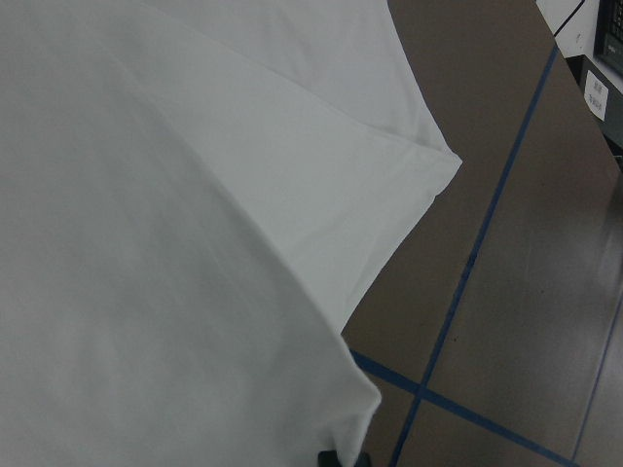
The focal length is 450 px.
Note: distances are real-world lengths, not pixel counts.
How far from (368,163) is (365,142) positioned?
15 mm

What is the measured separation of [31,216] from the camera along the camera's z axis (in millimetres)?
205

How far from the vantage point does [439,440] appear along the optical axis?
0.427 meters

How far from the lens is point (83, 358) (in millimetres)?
223

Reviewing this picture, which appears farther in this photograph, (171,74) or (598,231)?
(598,231)

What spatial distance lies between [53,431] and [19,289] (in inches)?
2.80

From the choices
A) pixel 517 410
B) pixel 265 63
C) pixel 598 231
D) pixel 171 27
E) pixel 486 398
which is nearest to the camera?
pixel 171 27

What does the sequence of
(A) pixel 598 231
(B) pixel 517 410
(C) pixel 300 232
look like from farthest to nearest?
(A) pixel 598 231
(B) pixel 517 410
(C) pixel 300 232

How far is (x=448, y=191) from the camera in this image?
0.398m

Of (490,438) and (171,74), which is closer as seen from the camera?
(171,74)

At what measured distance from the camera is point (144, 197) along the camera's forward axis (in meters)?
0.235

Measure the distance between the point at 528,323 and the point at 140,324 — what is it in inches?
17.20

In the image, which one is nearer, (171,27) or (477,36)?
(171,27)

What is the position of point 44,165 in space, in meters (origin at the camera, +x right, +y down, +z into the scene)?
(-0.123, -0.032, 0.207)

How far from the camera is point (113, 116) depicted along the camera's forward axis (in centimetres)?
22.3

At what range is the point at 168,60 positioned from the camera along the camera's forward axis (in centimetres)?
23.7

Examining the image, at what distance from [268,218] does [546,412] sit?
48.8 centimetres

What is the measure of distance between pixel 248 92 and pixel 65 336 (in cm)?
16.4

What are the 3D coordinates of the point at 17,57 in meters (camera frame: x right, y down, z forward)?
(-0.129, -0.078, 0.197)

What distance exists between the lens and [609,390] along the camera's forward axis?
2.310ft

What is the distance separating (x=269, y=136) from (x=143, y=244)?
0.099 meters

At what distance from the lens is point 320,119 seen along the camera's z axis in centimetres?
30.1

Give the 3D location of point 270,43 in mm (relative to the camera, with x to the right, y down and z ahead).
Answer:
(-25, -117, 274)
